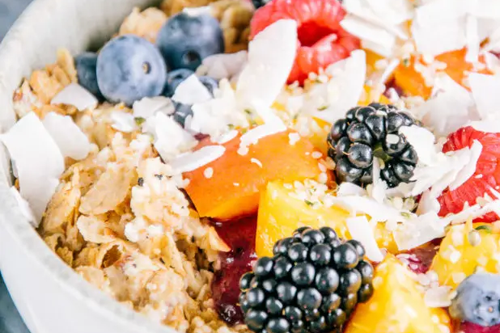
Determine whether the blackberry at (306, 285) is narrower than 3 centimetres. yep
Quick question, how long is the yellow mango piece at (300, 214) (cm)? Leave out the unit. 2.7
Need the farther of the blackberry at (306, 285) and the coconut flake at (268, 64) from the camera. coconut flake
How far back from the lens is the orange papaya chunk at (249, 174) (cm)? Leave out the unit. 29.7
